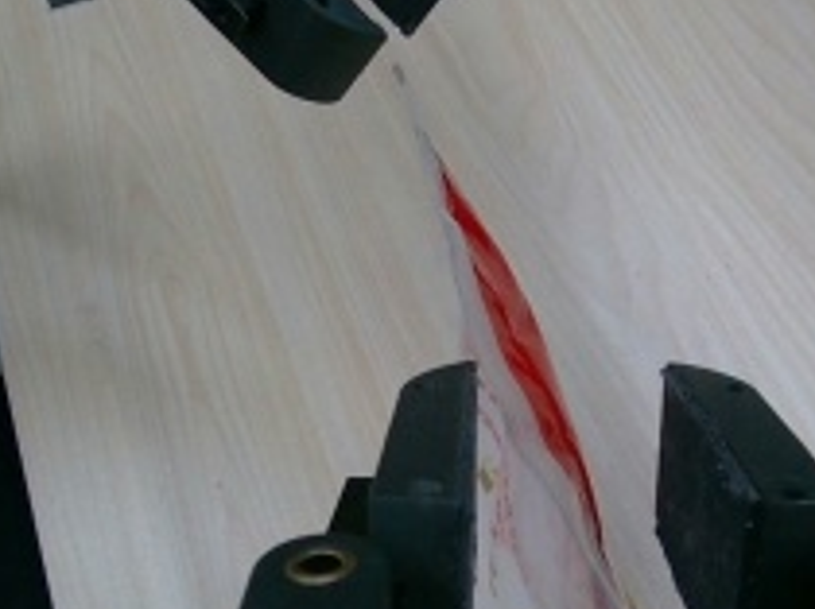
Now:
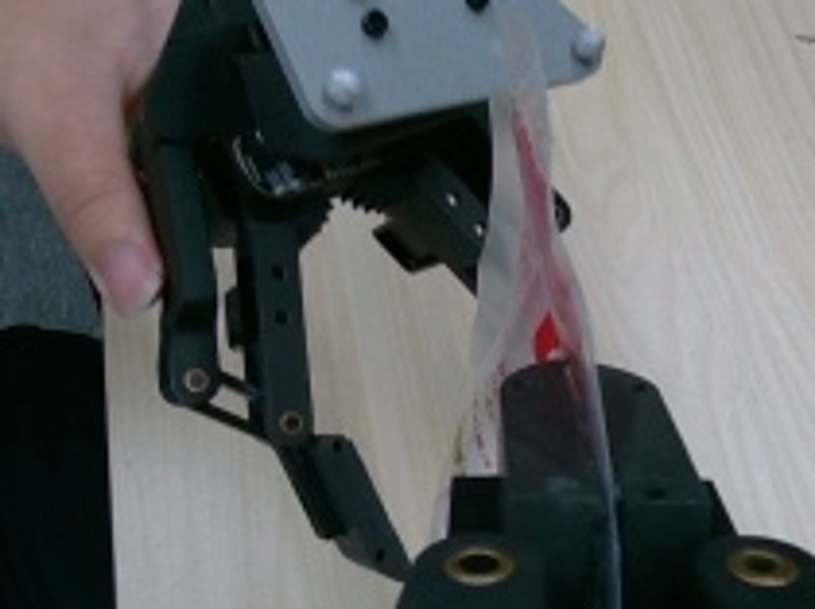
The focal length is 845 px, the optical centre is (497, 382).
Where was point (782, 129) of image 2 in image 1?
[693, 25]
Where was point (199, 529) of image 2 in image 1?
[141, 555]
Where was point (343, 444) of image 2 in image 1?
moved
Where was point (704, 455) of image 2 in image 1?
hidden
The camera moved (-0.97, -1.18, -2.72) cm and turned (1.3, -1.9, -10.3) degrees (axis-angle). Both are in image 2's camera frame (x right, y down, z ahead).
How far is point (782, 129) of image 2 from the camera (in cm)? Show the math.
Same point in image 1: (693, 25)
Lens distortion: small
Without the rotation = (693, 25) rotated by (-1.3, 1.9, 10.3) degrees = (780, 87)
Shift in y = 87 - 129 = -42 px
Pixels from centre = 87 - 382 = -295 px
Depth = (focal length * move down - pixels from centre * move ahead) / shift = (845 * (-1.18) - (-295) * (-2.72)) / (-42) = (-997.1 - 802.4) / (-42) = -1799.5 / (-42) = 42.8 cm
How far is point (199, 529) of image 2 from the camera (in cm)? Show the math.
Same point in image 1: (141, 555)
Lens distortion: small
Without the rotation = (141, 555) rotated by (-1.3, 1.9, 10.3) degrees = (146, 509)
Shift in x = 146 - 199 = -53 px
Pixels from centre = 146 - 497 = -351 px
Depth = (focal length * move right - pixels from centre * move ahead) / shift = (845 * (-0.97) - (-351) * (-2.72)) / (-53) = (-819.65 - 954.72) / (-53) = -1774.37 / (-53) = 33.5 cm
